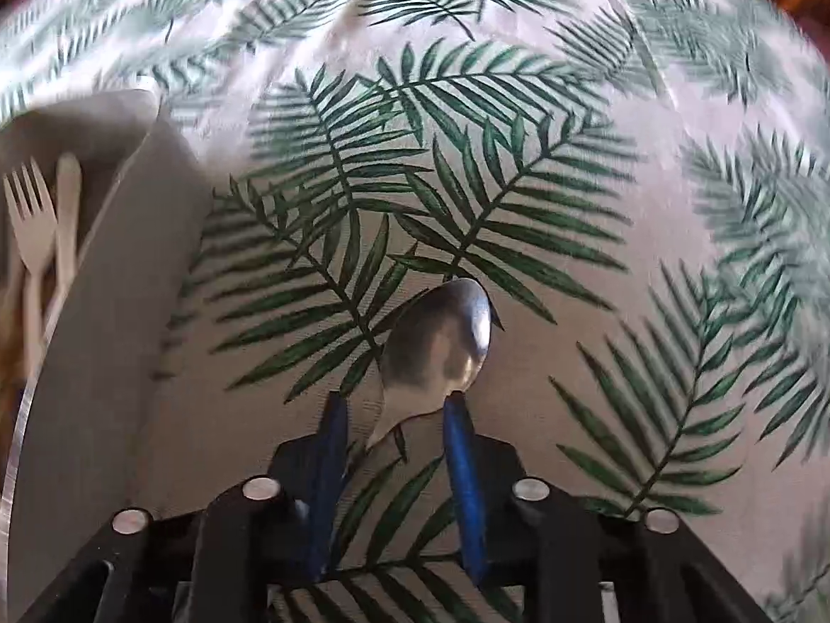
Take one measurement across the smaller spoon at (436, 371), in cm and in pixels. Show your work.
Actual size ~ 2.9 cm
Opposite edges: (384, 349), (469, 386)
Size in pixels = sqrt((469 - 384)**2 + (386 - 349)**2) = 93 px
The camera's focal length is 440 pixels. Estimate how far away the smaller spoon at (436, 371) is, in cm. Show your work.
Depth = focal length * actual size / size in pixels = 440 * 2.9 / 93 = 13.7 cm
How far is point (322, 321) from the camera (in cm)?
14.4
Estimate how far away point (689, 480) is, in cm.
11.4
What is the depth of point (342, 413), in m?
0.114
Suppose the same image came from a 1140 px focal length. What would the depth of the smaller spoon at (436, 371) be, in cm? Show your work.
Depth = focal length * actual size / size in pixels = 1140 * 2.9 / 93 = 35.5 cm
